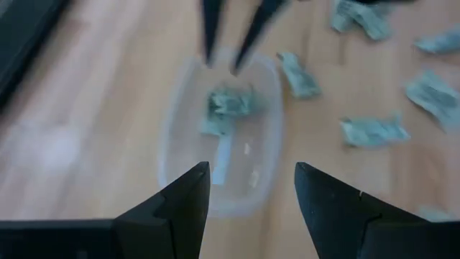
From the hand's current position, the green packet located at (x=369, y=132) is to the right.
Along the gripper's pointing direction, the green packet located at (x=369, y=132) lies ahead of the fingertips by 10 cm.
